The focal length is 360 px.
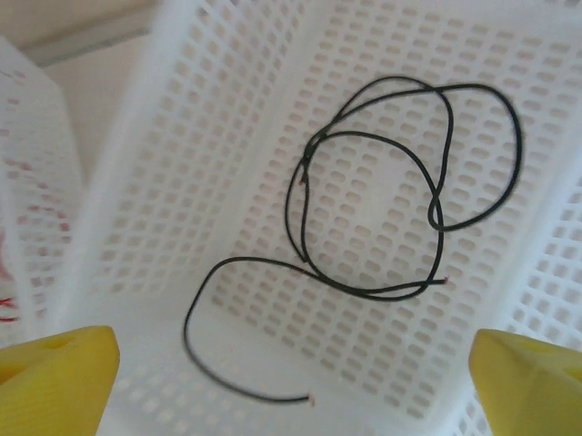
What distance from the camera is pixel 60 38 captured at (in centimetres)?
35.4

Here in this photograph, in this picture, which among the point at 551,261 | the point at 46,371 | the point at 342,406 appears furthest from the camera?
the point at 342,406

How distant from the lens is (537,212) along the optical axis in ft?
0.692

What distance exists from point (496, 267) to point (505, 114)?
0.315 ft

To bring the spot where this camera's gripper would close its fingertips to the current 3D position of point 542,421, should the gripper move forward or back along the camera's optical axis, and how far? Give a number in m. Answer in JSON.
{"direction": "back", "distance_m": 0.024}

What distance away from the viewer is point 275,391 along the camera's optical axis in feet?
0.747

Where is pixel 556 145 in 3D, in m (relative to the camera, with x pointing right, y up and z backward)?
(0.161, 0.043, -0.212)

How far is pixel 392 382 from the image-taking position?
23.5cm

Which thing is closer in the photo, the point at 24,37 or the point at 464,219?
the point at 464,219

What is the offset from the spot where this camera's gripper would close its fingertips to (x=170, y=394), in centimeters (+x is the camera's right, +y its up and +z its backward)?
(-6.9, -6.7, -10.8)

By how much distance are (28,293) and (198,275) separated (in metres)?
0.106

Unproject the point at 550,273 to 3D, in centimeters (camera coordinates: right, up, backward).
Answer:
(13.9, -3.0, -18.9)

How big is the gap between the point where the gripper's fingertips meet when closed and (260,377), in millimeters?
160

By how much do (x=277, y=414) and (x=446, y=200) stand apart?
16.9 centimetres

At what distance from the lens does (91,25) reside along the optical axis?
1.139 ft

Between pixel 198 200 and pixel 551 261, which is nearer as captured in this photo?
pixel 551 261

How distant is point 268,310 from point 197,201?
0.094 metres

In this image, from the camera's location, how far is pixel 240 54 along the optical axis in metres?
0.232

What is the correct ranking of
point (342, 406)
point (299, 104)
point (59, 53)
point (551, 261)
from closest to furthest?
point (551, 261) → point (342, 406) → point (299, 104) → point (59, 53)

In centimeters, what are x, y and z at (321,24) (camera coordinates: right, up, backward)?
(2.4, 14.2, -26.1)

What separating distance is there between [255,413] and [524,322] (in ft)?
0.521

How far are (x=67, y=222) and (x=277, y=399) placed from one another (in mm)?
197

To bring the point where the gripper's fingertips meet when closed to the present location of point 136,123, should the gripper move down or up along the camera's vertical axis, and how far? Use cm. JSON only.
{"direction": "up", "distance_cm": 8.5}

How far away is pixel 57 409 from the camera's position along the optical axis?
0.073 meters

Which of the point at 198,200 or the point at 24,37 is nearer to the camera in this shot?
the point at 198,200

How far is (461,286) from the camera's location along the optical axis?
225 mm

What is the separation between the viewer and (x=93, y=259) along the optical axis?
20.4 centimetres
